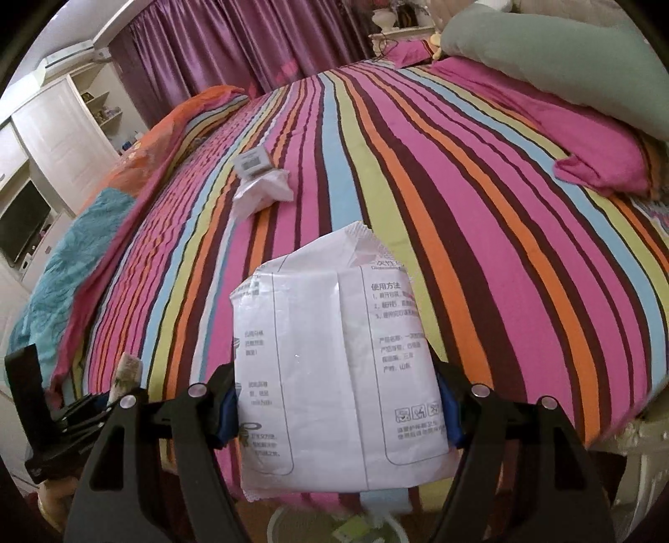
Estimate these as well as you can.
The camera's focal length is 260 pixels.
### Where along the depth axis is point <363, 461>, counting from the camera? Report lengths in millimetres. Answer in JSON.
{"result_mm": 68}

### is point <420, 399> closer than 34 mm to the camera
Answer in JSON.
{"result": false}

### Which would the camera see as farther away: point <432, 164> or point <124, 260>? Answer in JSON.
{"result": "point <124, 260>"}

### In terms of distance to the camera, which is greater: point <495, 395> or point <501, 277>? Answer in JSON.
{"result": "point <501, 277>"}

